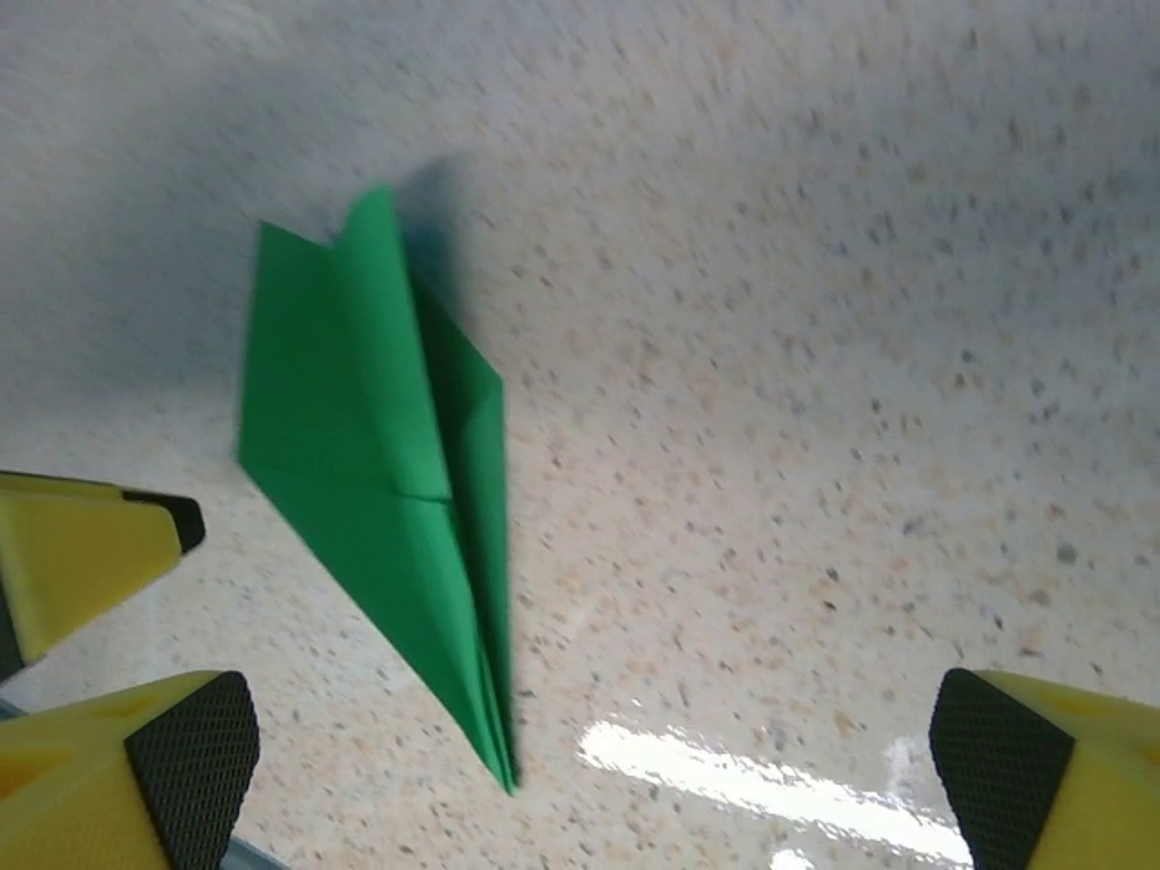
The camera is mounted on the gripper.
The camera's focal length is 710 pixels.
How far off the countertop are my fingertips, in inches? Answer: 3.7 inches
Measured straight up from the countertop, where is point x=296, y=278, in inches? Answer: 1.1 inches
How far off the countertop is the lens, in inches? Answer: 6.7 inches
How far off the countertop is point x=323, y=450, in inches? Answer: 1.3 inches
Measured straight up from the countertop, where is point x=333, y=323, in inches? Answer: 0.9 inches
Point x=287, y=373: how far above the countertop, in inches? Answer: 1.5 inches
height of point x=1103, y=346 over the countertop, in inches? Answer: 0.0 inches
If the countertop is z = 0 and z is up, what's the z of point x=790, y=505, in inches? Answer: 0.0 inches
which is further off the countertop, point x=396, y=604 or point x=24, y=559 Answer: Point x=24, y=559
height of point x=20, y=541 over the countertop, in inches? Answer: 4.7 inches
